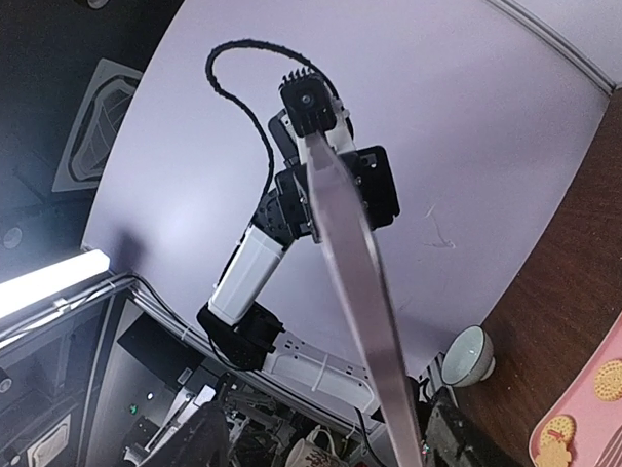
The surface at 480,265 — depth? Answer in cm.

66.1 cm or so.

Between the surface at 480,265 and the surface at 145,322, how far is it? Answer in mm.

Somewhere around 850 mm.

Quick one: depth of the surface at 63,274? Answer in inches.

It's roughly 22.7 in from the lens.

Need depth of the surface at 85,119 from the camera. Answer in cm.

Its depth is about 178.7 cm.

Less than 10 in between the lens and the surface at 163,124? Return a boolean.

False

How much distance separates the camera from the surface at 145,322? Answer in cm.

86.1 cm from the camera.

